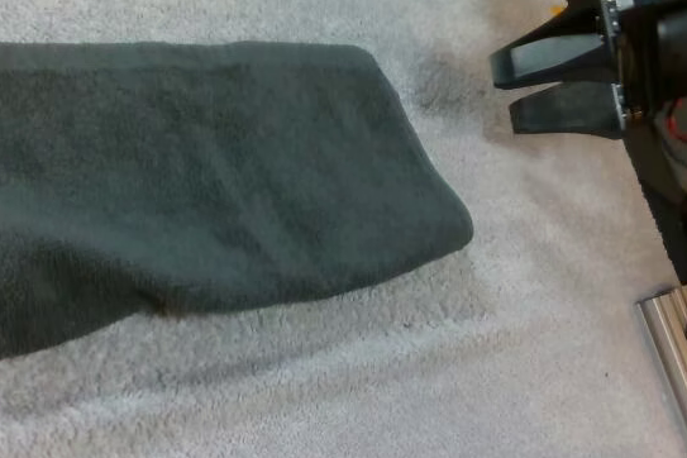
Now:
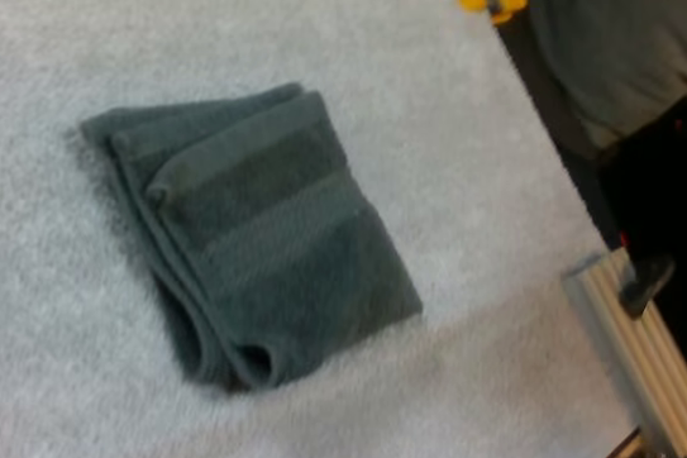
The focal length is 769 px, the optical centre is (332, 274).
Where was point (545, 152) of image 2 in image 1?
[628, 180]
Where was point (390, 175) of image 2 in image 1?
[470, 180]
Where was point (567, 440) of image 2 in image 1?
out of view
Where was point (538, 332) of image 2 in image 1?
[599, 351]
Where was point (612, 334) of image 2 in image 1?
[675, 367]
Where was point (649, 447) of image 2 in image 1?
out of view
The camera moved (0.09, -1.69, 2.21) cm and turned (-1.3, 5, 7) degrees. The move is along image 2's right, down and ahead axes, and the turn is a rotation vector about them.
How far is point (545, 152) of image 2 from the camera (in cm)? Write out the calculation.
Same point in image 1: (628, 180)
Lens distortion: small
Corrected for the turn = (628, 180) rotated by (1.3, -5, -7) degrees = (540, 135)
Shift in y = 135 - 152 = -17 px
Pixels from centre = 135 - 274 = -139 px
Depth = (focal length * move down - pixels from centre * move ahead) / shift = (769 * (-1.69) - (-139) * 2.21) / (-17) = (-1299.61 - (-307.19)) / (-17) = -992.42 / (-17) = 58.4 cm
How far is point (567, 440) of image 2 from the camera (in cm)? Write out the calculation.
Same point in image 1: out of view, so can't triangulate
Depth by eye ≈ 48.2 cm
